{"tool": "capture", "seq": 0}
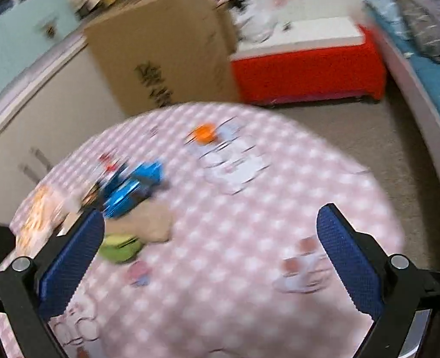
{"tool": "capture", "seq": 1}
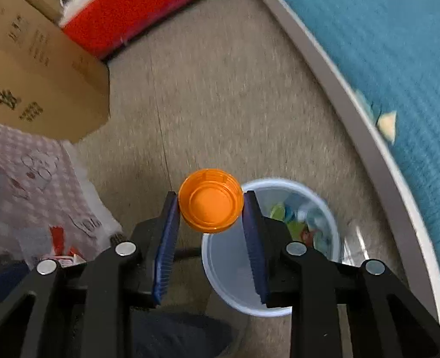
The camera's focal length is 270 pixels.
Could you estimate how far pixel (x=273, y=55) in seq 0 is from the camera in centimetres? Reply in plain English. That's 116.3 cm.
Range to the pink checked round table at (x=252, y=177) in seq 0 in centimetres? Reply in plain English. 30.7 cm.
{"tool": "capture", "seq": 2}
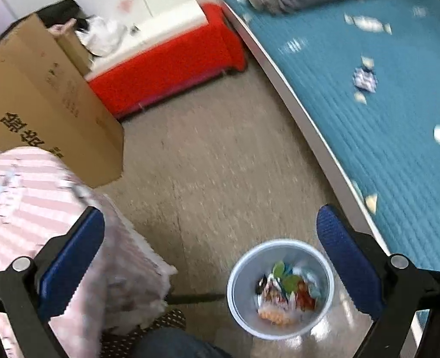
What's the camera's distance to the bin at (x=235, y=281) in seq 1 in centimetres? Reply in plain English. 52.9 cm or so.
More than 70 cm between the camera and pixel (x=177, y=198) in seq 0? nope
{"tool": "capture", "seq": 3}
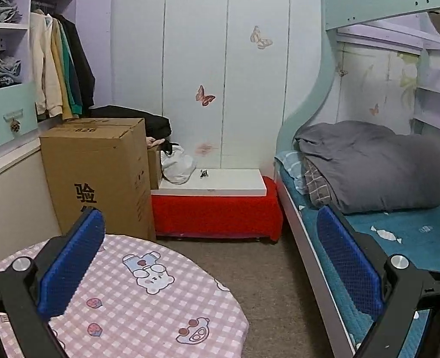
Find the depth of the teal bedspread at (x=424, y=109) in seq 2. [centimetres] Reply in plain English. 46.8 cm from the camera.
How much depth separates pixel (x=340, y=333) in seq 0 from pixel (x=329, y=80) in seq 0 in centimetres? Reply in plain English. 100.7 cm farther.
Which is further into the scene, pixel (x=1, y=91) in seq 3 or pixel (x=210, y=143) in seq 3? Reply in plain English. Pixel (x=210, y=143) in seq 3 is further.
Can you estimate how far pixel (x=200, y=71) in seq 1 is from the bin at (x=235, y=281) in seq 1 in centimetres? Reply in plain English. ~76.2 cm
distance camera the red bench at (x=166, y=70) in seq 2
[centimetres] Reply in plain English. Around 122.5 cm.
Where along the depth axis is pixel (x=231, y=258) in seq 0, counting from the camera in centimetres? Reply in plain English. It's 25.3 cm away.
